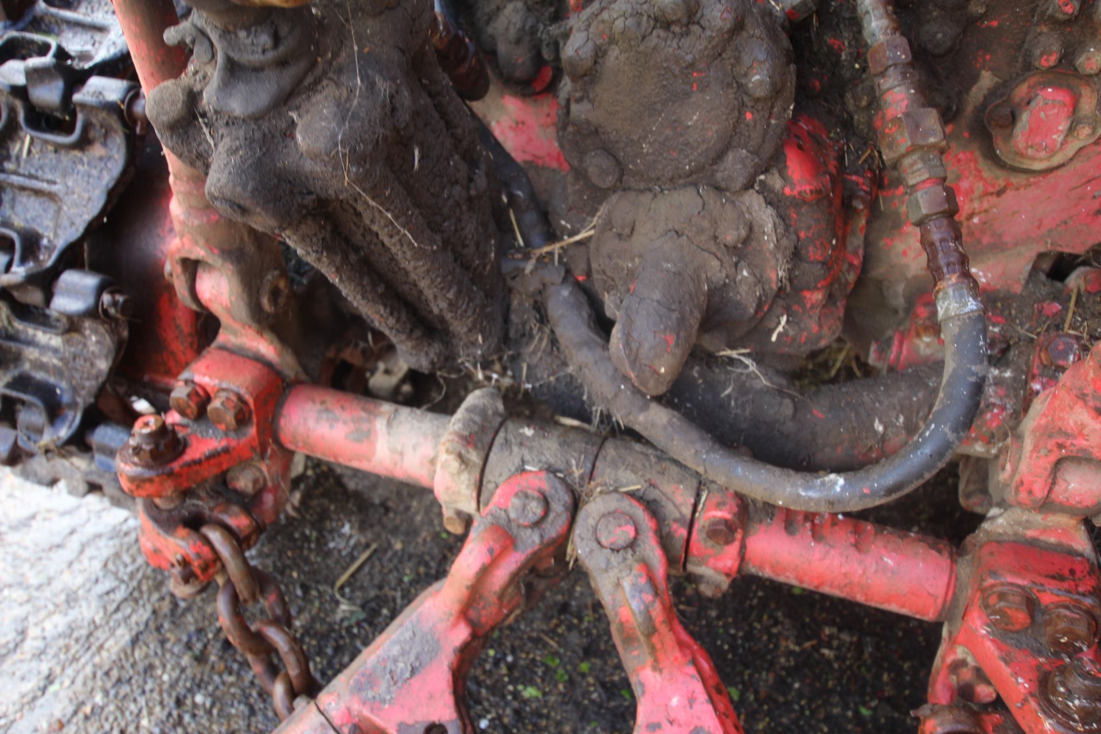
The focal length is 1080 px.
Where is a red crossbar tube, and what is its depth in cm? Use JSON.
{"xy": [852, 561], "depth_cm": 68.7}
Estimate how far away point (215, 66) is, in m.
0.57
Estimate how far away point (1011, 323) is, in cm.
71.6
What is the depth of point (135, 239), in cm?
82.7
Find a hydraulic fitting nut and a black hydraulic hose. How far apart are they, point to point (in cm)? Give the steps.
Hydraulic fitting nut: pixel (912, 135), depth ≈ 60.7 cm
Black hydraulic hose: pixel (762, 473), depth ≈ 63.8 cm
Difference across the image ≈ 21.0 cm
Depth difference = 63.8 - 60.7 = 3.1 cm
Distance = √(difference across the image² + depth difference²) = √(21.0² + 3.1²) = 21.2 cm
